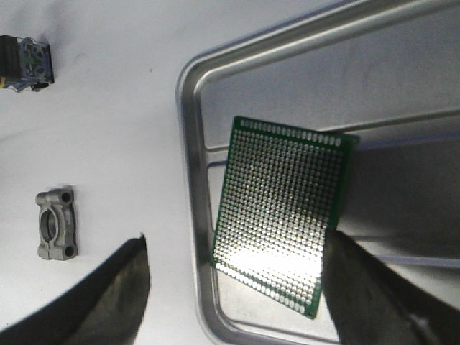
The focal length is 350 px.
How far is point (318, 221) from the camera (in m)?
0.150
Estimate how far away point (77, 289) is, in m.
0.084
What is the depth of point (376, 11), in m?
0.134
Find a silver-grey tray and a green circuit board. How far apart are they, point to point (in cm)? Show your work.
Silver-grey tray: pixel (368, 70), depth ≈ 13.7 cm
Green circuit board: pixel (284, 179), depth ≈ 15.9 cm
Difference in the image plane ≈ 5.2 cm
Depth difference = 15.9 − 13.7 = 2.2 cm
Straight-line distance = √(difference in the image plane² + depth difference²) = √(5.2² + 2.2²) = 5.6 cm
